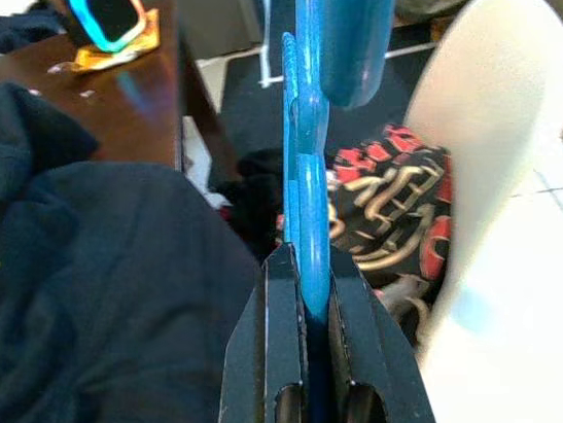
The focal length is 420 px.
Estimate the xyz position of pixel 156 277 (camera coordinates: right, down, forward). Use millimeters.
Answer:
(-73, 38, 242)

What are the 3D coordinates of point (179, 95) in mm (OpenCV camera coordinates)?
(-105, -120, 423)

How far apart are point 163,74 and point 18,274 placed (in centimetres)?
29.8

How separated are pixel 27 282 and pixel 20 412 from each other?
2.93 inches

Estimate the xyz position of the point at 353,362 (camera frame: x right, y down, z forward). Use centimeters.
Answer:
(1.2, 2.4, 6.8)

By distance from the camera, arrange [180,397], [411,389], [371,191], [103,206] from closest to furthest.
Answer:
[411,389], [180,397], [103,206], [371,191]

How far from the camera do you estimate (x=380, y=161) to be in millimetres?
428

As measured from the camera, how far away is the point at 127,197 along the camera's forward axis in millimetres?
289

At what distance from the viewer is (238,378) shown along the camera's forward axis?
0.224 feet

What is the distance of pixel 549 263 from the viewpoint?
3.075 ft

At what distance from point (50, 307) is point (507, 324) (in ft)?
2.952

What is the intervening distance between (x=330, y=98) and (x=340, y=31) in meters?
0.013

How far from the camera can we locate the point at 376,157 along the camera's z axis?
431 mm

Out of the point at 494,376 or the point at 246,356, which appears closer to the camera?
the point at 246,356

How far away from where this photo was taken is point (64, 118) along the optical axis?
36.1 centimetres

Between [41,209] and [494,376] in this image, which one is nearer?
[41,209]

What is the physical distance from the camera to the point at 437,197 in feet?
1.343

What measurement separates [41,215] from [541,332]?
0.926 metres

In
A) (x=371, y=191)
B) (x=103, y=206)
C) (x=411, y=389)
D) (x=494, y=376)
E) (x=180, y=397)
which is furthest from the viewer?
(x=494, y=376)

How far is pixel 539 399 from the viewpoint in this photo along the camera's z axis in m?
0.787

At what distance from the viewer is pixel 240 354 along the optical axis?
7.2 centimetres

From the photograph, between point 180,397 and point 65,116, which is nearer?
point 180,397

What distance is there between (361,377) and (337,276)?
24mm
